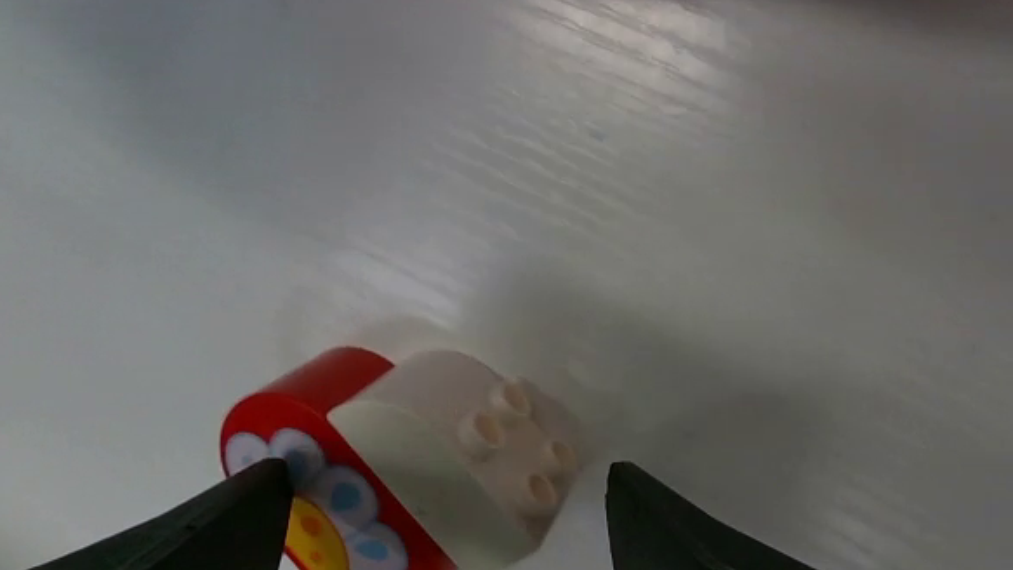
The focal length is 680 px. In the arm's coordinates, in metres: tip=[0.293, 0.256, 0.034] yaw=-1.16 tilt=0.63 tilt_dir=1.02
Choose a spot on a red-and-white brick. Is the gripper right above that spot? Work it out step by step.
Red-and-white brick: pixel (414, 480)
Going straight down, the gripper lands at: (445, 475)
Gap right in the picture ~ -0.001 m
Gap up in the picture ~ 0.005 m
Picture right, in the arm's axes = (cos(yaw), sin(yaw)) = (cos(-1.16), sin(-1.16)) = (0.399, -0.917)
Picture up, in the arm's axes = (-sin(yaw), cos(yaw)) = (0.917, 0.399)
Move = gap right * picture right + gap up * picture up = -0.001 * (0.399, -0.917) + 0.005 * (0.917, 0.399) = (0.004, 0.003) m
Goal = tip + move = (0.293, 0.256) + (0.004, 0.003) = (0.297, 0.259) m
Distance to move = sqrt(0.004**2 + 0.003**2) = 0.005 m
Lined up (within 0.02 m)? 0.005 < 0.02, so yes
